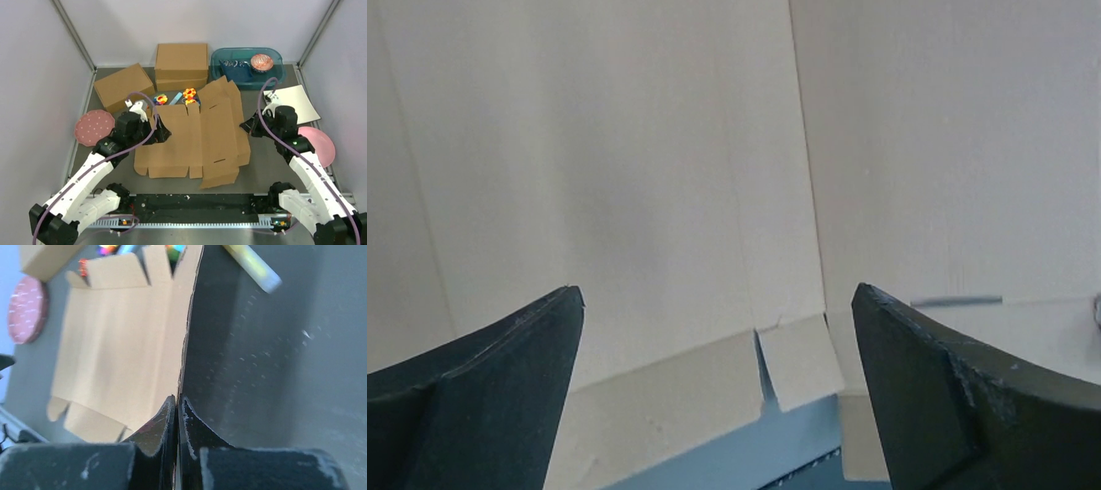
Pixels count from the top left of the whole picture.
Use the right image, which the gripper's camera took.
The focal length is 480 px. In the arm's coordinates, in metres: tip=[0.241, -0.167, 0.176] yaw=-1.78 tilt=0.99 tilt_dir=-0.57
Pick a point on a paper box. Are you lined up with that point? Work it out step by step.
Paper box: pixel (594, 159)
Where the gripper would land, going straight down: (593, 274)
Gap right in the picture ≈ 0.000 m
Gap up in the picture ≈ 0.068 m
Picture right, in the arm's axes = (cos(yaw), sin(yaw)) = (cos(-1.78), sin(-1.78)) = (-0.208, -0.978)
Picture up, in the arm's axes = (-sin(yaw), cos(yaw)) = (0.978, -0.208)
Move = gap right × picture right + gap up × picture up = 0.000 × (-0.208, -0.978) + 0.068 × (0.978, -0.208) = (0.067, -0.014) m
Goal = tip + move = (0.241, -0.167) + (0.067, -0.014) = (0.308, -0.181) m
Distance to move = √(0.067² + (-0.014)²) = 0.068 m
Lined up (within 0.02 m)? 0.068 ≥ 0.02, so no
